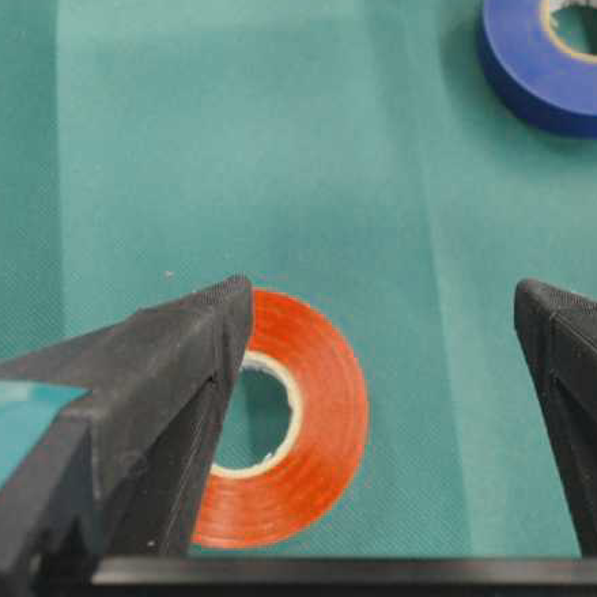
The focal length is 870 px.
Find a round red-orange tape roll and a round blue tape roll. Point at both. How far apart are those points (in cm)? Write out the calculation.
Round red-orange tape roll: pixel (253, 507), depth ≈ 24.2 cm
Round blue tape roll: pixel (570, 93), depth ≈ 28.7 cm
Gap in the image plane ≈ 16.0 cm
Depth gap = 28.7 - 24.2 = 4.5 cm
Total distance = √(gap in the image plane² + depth gap²) = √(16.0² + 4.5²) = 16.6 cm
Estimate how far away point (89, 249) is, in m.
0.283
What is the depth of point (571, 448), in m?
0.133
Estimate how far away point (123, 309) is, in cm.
27.8
